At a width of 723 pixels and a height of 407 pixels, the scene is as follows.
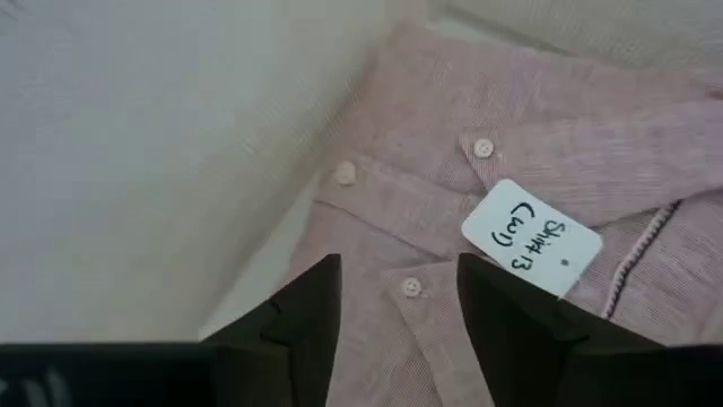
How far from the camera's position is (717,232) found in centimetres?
16.1

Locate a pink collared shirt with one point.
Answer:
(542, 124)

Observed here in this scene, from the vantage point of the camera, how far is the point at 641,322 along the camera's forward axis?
160 mm

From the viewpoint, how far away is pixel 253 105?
20.0cm

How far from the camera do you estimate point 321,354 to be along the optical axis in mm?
78

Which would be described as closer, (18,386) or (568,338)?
(18,386)

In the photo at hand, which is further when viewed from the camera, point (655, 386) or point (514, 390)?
point (514, 390)

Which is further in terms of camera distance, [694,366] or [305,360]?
[305,360]

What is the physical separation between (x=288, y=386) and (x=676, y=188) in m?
0.194

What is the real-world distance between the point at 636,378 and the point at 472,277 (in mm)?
48

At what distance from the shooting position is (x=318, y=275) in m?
0.088

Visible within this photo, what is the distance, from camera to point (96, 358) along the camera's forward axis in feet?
0.113

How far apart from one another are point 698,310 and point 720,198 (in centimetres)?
5.2

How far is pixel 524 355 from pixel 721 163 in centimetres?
16.8

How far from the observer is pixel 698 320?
0.157 metres

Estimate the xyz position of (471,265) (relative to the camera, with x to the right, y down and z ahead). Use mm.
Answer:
(28, 15, 94)

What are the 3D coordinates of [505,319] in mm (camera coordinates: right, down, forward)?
(29, 23, 75)

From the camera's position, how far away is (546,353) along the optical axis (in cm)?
6.1
